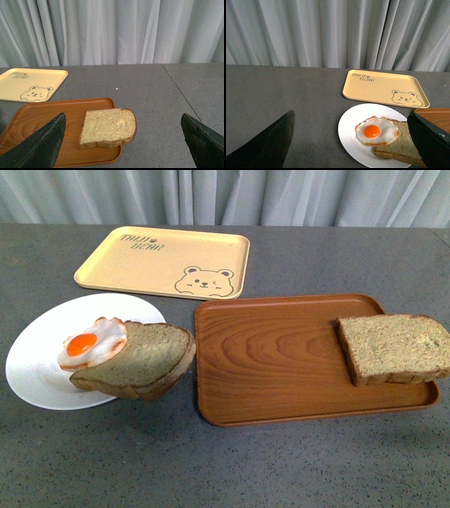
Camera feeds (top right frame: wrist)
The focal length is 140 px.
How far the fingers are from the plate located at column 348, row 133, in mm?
Close to 282mm.
